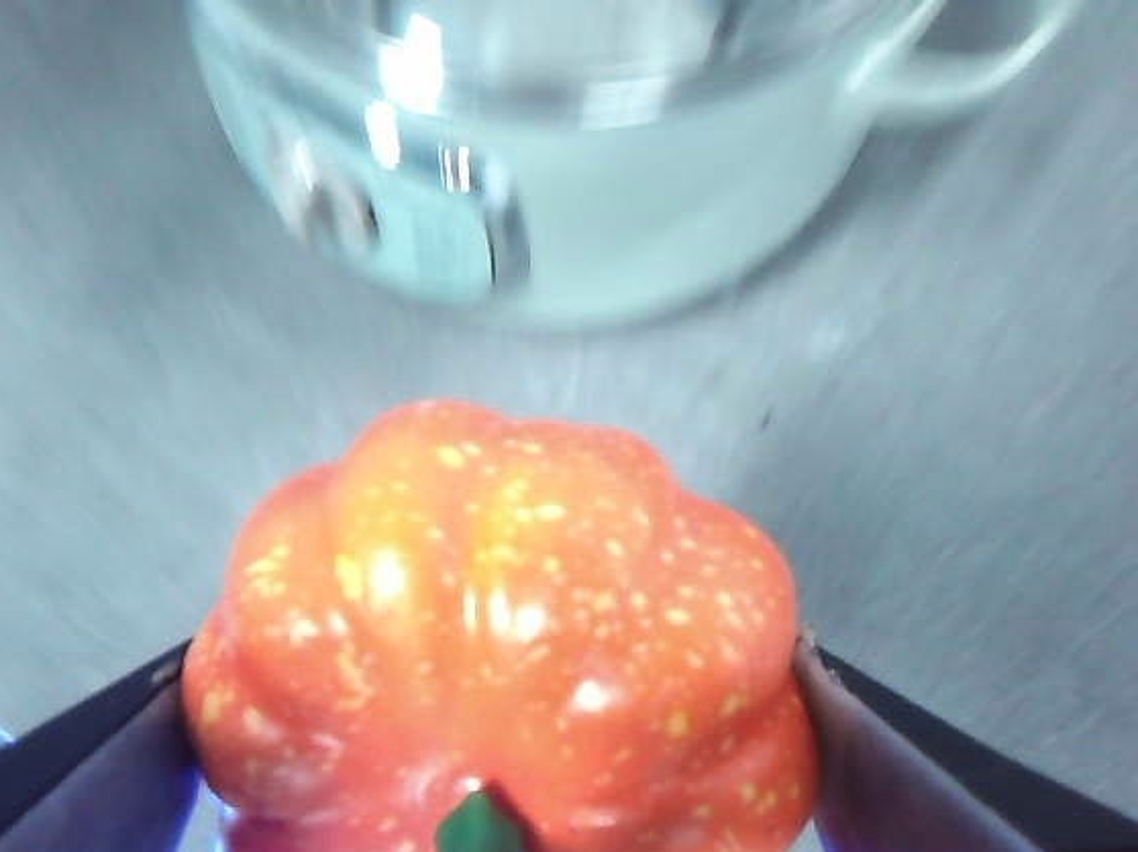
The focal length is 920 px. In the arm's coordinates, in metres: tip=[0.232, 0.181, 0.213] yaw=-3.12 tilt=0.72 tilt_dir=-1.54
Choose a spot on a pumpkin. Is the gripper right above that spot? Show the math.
Pumpkin: at (496, 696)
Going straight down, the gripper lands at: (500, 664)
Gap right in the image ≈ -0.001 m
Gap up in the image ≈ -0.009 m
Image right, in the arm's axes = (cos(yaw), sin(yaw)) = (cos(-3.12), sin(-3.12)) = (-1.000, -0.022)
Image up, in the arm's axes = (-sin(yaw), cos(yaw)) = (0.022, -1.000)
Move = gap right * image right + gap up * image up = -0.001 * (-1.000, -0.022) + (-0.009) * (0.022, -1.000) = (0.001, 0.009) m
Target = tip + move = (0.232, 0.181) + (0.001, 0.009) = (0.233, 0.190) m
Length of the move = sqrt(0.001^2 + 0.009^2) = 0.009 m
Lined up (within 0.02 m)? 0.009 < 0.02, so yes
